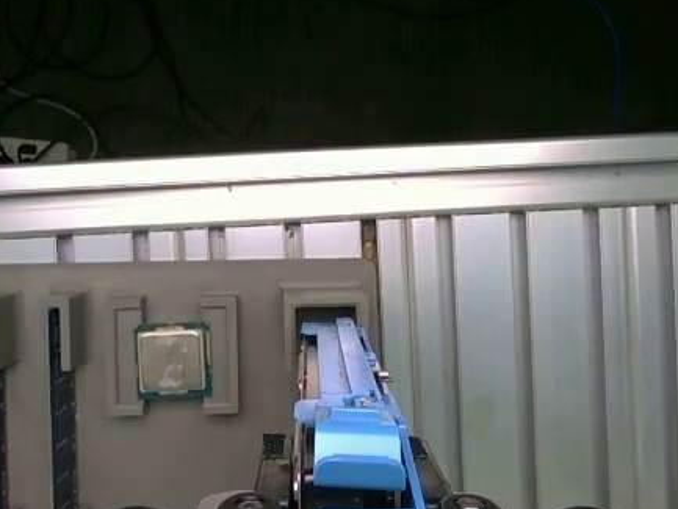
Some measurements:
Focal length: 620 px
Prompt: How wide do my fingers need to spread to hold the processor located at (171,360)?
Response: ~3.5 centimeters

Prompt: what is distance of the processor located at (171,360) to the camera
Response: ~30.5 centimeters

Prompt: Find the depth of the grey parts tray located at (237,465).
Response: ~31.9 centimeters

